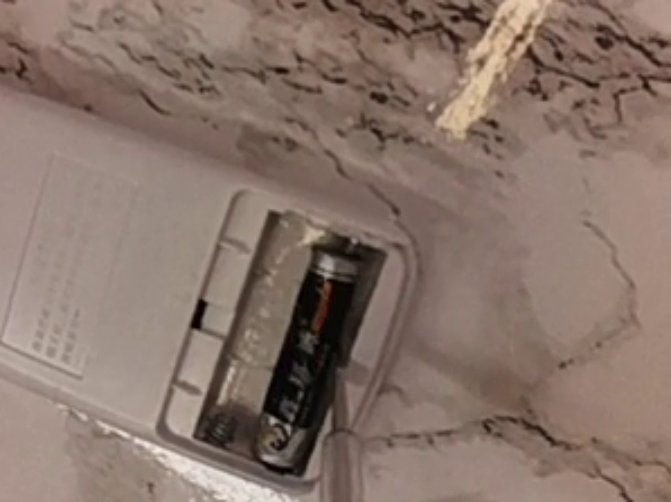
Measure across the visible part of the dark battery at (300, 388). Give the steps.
Real size ≈ 4.1 cm
Endpoints: (275, 467), (344, 253)
Apparent size = √((344 − 275)² + (467 − 253)²) = 225 px
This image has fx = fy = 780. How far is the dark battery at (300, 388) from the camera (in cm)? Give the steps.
Distance from the camera = focal length × real size / apparent size = 780 × 4.1 / 225 = 14.2 cm
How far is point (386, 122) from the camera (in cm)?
14.5
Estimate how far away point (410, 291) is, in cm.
14.2
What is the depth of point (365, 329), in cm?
13.6
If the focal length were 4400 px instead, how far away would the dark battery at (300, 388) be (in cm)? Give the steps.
Distance from the camera = focal length × real size / apparent size = 4400 × 4.1 / 225 = 80.2 cm
